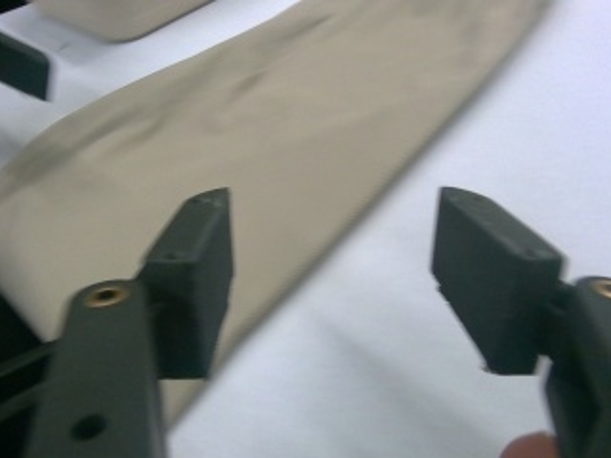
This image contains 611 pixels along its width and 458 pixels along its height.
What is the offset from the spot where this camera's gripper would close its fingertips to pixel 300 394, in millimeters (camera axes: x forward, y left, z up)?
(24, 10, -48)

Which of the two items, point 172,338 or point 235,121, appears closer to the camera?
point 172,338

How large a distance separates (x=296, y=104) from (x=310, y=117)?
0.018 m

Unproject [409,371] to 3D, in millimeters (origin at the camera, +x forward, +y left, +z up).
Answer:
(137, -34, -47)

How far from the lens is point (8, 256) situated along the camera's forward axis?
197 millimetres

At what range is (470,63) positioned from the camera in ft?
0.834

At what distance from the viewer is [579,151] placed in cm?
19.3

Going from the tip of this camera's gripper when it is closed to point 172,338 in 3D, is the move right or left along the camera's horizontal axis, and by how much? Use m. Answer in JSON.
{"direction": "left", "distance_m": 0.034}

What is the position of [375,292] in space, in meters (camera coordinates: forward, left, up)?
(0.158, -0.026, -0.024)

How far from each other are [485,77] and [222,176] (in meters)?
0.164

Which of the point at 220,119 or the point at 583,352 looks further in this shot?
the point at 220,119

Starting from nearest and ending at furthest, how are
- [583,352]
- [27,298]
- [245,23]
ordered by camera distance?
[583,352] < [27,298] < [245,23]

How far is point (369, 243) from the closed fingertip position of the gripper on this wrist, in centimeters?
6.4

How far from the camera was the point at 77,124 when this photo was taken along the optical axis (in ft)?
0.861

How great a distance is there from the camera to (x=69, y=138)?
254mm

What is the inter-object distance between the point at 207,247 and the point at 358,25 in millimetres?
281

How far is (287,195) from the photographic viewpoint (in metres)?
0.195

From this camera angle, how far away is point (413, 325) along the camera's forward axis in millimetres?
147

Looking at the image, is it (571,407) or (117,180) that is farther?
(117,180)

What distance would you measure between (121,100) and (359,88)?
0.517 ft

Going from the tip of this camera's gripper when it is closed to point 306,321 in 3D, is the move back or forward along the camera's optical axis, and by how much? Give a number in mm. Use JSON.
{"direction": "forward", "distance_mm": 41}

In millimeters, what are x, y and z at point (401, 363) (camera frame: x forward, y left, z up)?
(139, -32, -45)

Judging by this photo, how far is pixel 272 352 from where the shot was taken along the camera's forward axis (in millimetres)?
147

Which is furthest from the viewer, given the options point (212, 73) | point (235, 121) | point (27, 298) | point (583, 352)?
point (212, 73)

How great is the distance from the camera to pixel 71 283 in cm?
17.8

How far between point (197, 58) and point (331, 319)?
0.744 ft

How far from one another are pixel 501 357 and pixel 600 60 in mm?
242
